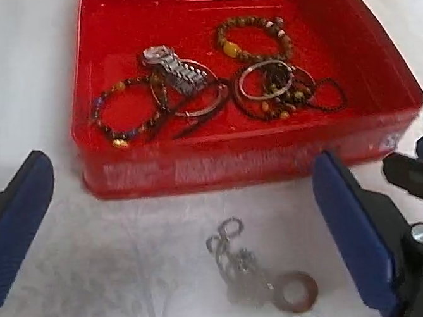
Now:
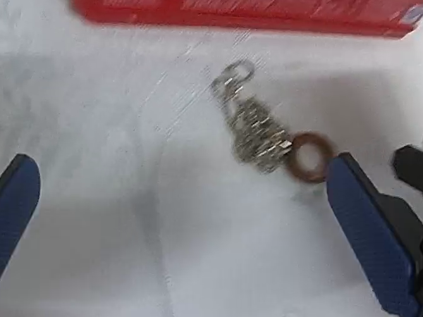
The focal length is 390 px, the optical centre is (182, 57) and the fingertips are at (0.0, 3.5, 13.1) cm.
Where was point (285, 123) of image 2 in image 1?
[271, 266]
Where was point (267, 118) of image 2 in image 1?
[255, 265]
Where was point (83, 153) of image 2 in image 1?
[105, 308]
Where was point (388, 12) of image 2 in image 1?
[364, 146]
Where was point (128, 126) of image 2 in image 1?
[139, 284]
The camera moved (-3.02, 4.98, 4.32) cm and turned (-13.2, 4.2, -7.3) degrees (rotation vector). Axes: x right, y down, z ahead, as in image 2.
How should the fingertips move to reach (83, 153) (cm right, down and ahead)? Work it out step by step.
Match in image 1: (105, 308)
Lens distortion: too large to triangulate
Estimated depth ≈ 17.9 cm
Right of the camera ≈ -4.8 cm
Down from the camera ≈ 4.6 cm
Offset = (right, down, depth) - fingertips = (-4.8, 4.6, 17.9) - (0.0, 3.5, 13.1) = (-4.8, 1.1, 4.8) cm
Between the fingers? no
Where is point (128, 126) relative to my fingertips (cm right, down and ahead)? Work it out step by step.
Match in image 1: (139, 284)
Lens distortion: too large to triangulate
Estimated depth ≈ 19.1 cm
Right of the camera = (x - centre x) × depth / focal length = (128 - 182) × 19.1 / 390 = -2.6 cm
Down from the camera = (y - centre y) × depth / focal length = (126 - 57) × 19.1 / 390 = 3.4 cm
Offset = (right, down, depth) - fingertips = (-2.6, 3.4, 19.1) - (0.0, 3.5, 13.1) = (-2.6, -0.1, 6.0) cm
Between the fingers? no
